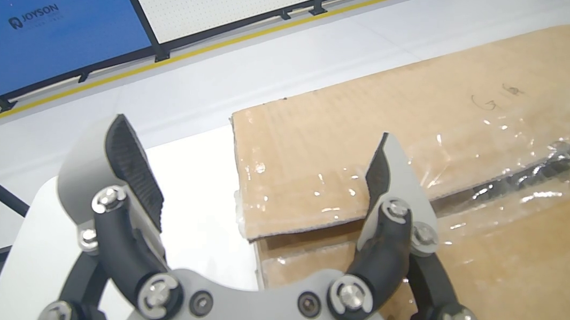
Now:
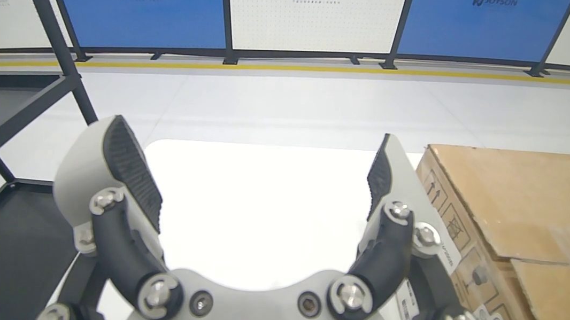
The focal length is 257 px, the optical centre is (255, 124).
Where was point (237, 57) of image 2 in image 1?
[167, 51]
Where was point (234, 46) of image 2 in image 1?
[160, 40]
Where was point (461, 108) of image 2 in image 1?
[393, 30]
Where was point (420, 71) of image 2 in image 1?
[348, 7]
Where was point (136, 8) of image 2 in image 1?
[40, 34]
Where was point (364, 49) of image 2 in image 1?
[290, 1]
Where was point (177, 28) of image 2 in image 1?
[93, 40]
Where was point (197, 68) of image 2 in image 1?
[130, 75]
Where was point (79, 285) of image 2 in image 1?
on the gripper
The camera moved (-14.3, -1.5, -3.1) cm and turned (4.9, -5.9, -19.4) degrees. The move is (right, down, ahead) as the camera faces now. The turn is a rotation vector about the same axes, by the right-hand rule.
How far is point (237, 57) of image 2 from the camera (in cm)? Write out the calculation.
Match in image 1: (167, 51)
Lens distortion: small
With the camera's turn undone = (167, 51) rotated by (-4.9, 5.9, 19.4) degrees = (221, 56)
Disparity in x = 221 - 237 = -16 px
Pixels from centre = 221 - 255 = -34 px
Depth = (focal length × move right - pixels from centre × move ahead) / disparity = (257 × (-14.3) - (-34) × (-3.1)) / (-16) = (-3675.1 - 105.4) / (-16) = -3780.5 / (-16) = 236.3 cm
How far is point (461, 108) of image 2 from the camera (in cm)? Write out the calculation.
Match in image 1: (393, 30)
Lens distortion: too large to triangulate
Depth by eye ≈ 178.2 cm
